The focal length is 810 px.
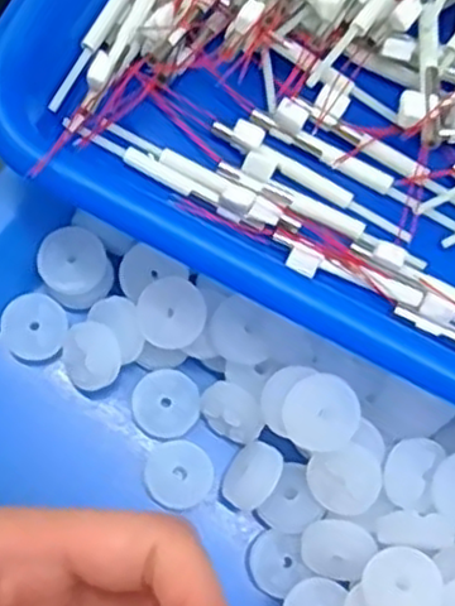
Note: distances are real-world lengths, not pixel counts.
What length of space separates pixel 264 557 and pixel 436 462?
57 mm

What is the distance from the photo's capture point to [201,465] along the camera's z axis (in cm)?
24.7

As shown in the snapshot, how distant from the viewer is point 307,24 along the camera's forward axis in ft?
0.787

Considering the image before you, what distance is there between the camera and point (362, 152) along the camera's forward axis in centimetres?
23.9

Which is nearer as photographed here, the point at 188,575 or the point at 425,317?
the point at 188,575

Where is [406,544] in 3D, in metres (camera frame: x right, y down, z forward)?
(0.049, 0.067, 0.225)

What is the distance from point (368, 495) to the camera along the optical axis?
231mm

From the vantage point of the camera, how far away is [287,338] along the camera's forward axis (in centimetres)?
24.1

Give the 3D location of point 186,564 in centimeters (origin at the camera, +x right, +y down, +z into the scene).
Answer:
(-0.9, 5.6, 16.9)

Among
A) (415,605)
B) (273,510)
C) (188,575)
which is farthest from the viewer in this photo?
(273,510)

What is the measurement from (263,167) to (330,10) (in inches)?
1.74

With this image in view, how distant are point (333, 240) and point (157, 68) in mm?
70

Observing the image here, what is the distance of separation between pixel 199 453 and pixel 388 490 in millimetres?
57

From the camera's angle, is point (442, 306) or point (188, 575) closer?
point (188, 575)

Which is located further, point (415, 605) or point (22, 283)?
point (22, 283)

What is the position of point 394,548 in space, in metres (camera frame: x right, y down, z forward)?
(0.046, 0.068, 0.225)

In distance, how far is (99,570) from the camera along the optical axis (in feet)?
0.569

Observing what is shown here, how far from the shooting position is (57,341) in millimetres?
256

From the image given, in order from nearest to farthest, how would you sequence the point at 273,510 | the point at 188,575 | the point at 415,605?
the point at 188,575 → the point at 415,605 → the point at 273,510

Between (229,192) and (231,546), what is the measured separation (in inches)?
4.24

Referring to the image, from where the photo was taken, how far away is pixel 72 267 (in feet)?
0.827

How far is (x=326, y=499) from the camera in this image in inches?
9.14

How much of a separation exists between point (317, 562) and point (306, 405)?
0.159 feet
